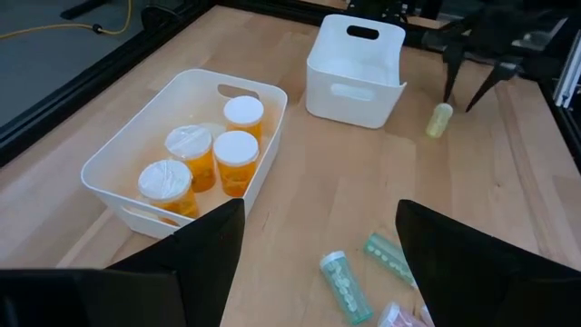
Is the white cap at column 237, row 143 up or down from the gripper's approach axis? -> down
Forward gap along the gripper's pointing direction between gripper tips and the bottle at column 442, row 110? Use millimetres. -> 336 millimetres
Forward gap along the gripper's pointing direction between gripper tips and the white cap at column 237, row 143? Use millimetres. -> 193 millimetres
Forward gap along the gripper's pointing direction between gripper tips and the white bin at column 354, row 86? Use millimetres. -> 311 millimetres
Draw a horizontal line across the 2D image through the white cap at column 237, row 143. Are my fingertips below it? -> yes
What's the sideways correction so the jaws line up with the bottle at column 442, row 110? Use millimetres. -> right 208 millimetres
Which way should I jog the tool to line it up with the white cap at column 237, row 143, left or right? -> left
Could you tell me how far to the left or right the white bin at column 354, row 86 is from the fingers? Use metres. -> right 0.071 metres
